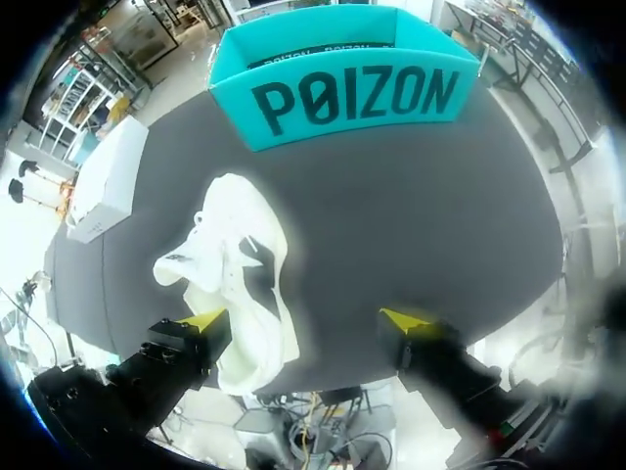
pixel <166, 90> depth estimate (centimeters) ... 176.8
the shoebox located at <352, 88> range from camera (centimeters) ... 22.2
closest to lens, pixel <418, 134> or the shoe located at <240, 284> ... shoe located at <240, 284>
